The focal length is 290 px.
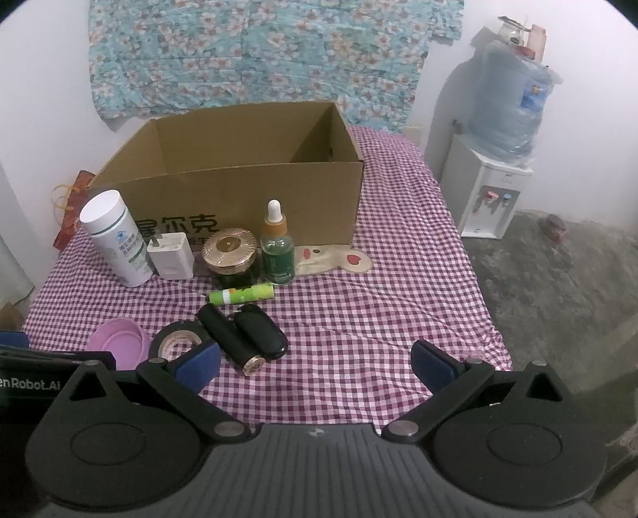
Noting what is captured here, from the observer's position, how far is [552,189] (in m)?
1.125

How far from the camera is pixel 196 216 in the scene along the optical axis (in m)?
0.302

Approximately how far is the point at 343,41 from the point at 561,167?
1.173 metres

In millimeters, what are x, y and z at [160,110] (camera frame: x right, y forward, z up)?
(-606, 917, 625)

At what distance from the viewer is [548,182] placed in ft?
3.622

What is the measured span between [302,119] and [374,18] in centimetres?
67.1

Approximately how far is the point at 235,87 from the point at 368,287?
36.90 inches

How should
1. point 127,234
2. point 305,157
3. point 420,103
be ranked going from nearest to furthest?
point 127,234 → point 305,157 → point 420,103

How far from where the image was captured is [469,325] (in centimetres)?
28.0

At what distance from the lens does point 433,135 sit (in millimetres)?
1027

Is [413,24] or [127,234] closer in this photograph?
[127,234]

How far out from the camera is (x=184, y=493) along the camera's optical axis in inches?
1.37

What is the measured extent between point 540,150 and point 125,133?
182.9 cm

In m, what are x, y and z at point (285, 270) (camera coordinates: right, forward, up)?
(-0.031, 0.297, 0.001)

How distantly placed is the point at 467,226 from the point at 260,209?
1017 millimetres

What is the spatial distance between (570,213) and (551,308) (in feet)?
2.677

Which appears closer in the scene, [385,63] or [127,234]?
[127,234]

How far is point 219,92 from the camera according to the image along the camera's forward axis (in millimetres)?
887

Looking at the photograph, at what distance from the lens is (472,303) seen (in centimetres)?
30.0

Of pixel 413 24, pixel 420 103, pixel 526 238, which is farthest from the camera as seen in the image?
pixel 526 238

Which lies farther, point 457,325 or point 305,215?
point 305,215

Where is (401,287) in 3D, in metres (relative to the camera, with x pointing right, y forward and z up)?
(0.092, 0.314, -0.017)

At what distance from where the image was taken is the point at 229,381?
0.786ft
